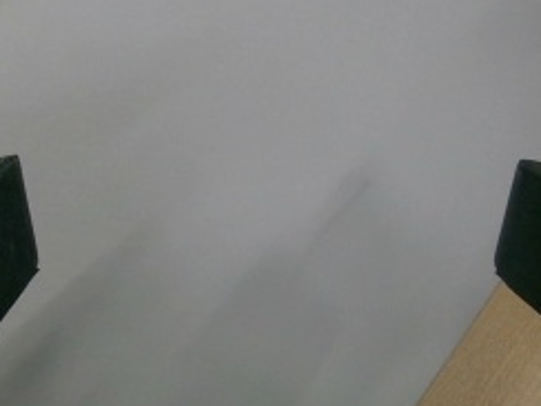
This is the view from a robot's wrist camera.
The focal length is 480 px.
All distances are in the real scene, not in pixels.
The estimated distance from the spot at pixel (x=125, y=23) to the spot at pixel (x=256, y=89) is 5 cm.
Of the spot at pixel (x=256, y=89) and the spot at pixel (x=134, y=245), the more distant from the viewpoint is the spot at pixel (x=256, y=89).
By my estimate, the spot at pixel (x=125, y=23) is 16 cm from the camera.
